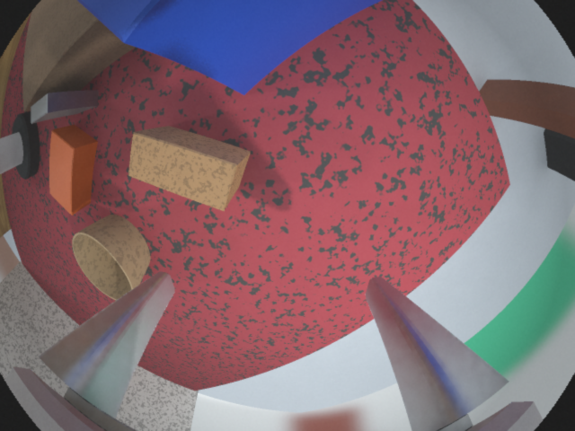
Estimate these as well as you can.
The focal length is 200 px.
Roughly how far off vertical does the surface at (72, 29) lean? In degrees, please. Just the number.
90
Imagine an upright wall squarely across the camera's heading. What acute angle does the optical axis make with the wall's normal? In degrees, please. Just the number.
63
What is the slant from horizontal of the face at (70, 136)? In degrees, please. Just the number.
90
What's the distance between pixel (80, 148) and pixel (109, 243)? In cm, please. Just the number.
8.1
